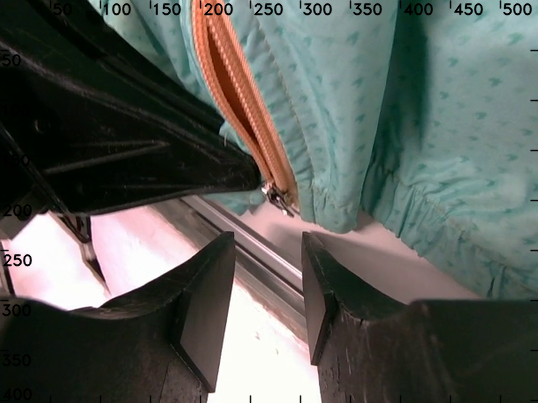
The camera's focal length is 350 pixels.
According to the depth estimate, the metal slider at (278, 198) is 5.2 inches from the camera.
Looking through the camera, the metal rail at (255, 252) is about 6.8 inches away.
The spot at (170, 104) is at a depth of 5.1 inches.
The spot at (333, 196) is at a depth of 4.4 inches.
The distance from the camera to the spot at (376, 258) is 5.0 inches.
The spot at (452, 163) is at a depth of 3.4 inches.
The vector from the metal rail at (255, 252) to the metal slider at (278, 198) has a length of 1.9 inches.
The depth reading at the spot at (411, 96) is 3.2 inches.
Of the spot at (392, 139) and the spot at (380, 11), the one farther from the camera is the spot at (392, 139).
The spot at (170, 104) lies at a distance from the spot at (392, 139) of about 3.2 inches.
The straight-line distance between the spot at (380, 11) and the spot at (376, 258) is 3.5 inches.
